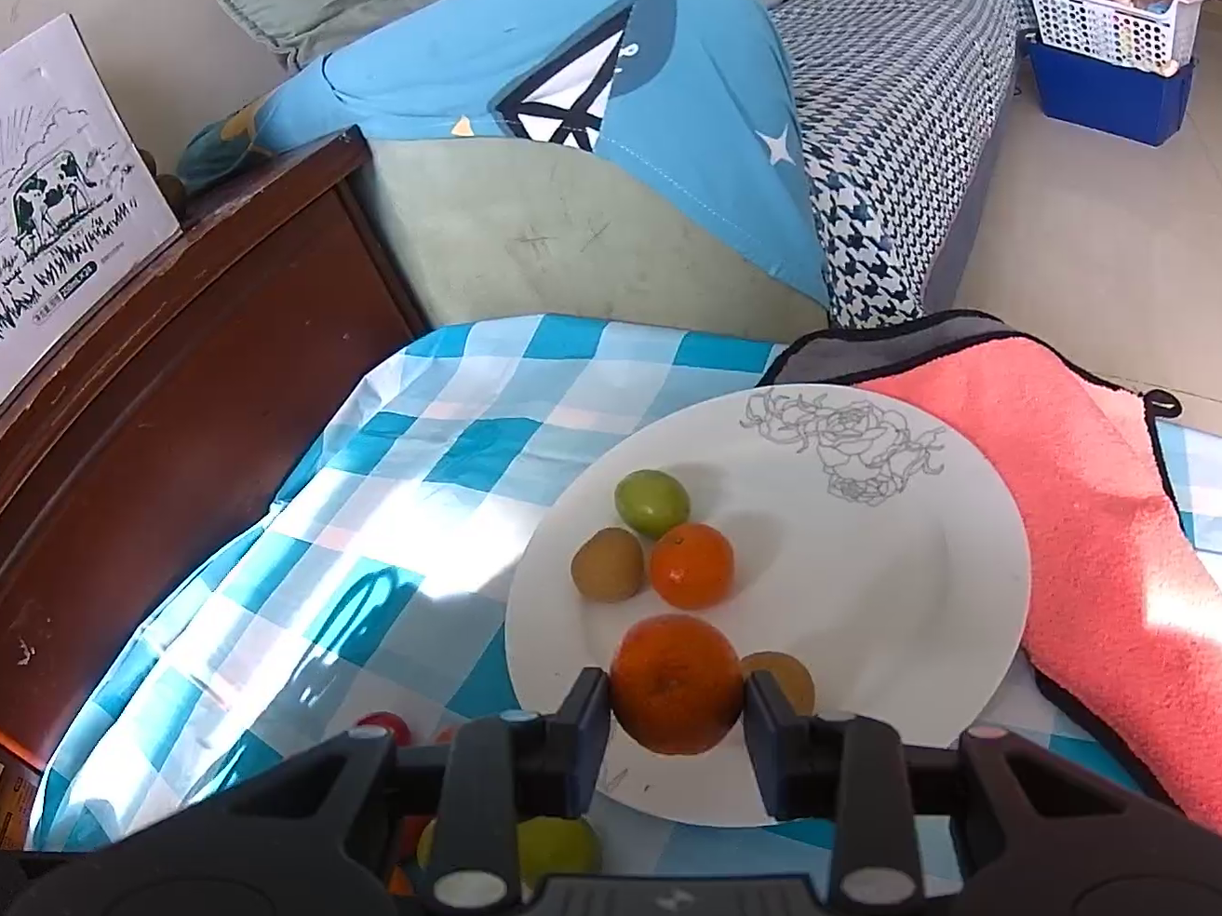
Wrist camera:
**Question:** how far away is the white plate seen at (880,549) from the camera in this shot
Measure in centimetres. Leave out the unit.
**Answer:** 26.0

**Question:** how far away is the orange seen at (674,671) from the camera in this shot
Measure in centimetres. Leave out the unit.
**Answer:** 13.6

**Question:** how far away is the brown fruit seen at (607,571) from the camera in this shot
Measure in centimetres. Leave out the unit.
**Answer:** 26.9

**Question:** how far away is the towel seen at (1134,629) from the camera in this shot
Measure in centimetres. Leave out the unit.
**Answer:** 18.7

